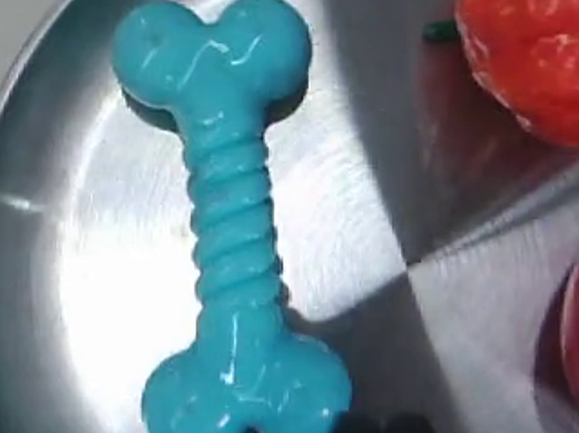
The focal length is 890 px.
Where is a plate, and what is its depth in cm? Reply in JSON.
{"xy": [432, 229], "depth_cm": 28.2}
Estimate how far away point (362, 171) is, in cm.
28.2
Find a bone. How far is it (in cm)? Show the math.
Position in the image: (251, 374)
Edges: (215, 23), (249, 429)
Apparent size = √((249 − 215)² + (429 − 23)²) = 407 px
Actual size ≈ 11.6 cm
Depth = focal length × actual size / apparent size = 890 × 11.6 / 407 = 25.4 cm
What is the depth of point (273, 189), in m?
0.277
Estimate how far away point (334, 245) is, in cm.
27.8
